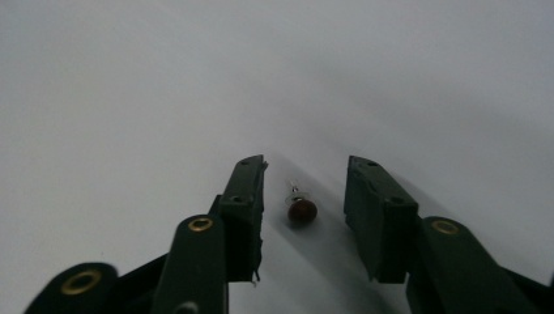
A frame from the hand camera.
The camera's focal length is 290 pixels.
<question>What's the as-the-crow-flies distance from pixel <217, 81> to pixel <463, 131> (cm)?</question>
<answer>approx. 11.5 cm</answer>
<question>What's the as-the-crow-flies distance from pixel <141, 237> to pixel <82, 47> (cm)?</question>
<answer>approx. 12.9 cm</answer>
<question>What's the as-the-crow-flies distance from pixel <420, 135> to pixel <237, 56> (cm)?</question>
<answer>approx. 9.7 cm</answer>
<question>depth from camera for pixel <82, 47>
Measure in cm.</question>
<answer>approx. 17.4 cm</answer>
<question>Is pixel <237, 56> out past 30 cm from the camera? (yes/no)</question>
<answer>no</answer>
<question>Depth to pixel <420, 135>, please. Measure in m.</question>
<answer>approx. 0.118 m</answer>
